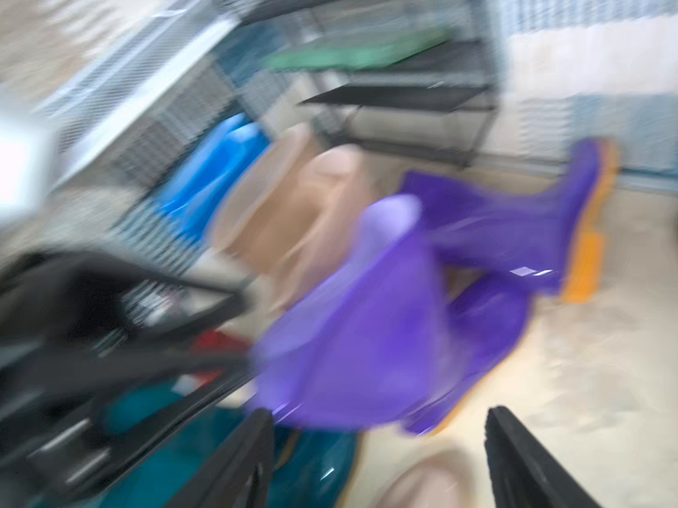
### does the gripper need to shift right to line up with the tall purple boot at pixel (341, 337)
no

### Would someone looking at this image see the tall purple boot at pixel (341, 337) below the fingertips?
No.

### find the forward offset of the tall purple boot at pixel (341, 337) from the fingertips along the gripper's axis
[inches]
To be level with the tall purple boot at pixel (341, 337), the gripper must still advance 3.9 in.

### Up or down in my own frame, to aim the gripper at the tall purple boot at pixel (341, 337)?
In the gripper's frame, the vertical direction toward the tall purple boot at pixel (341, 337) is down.

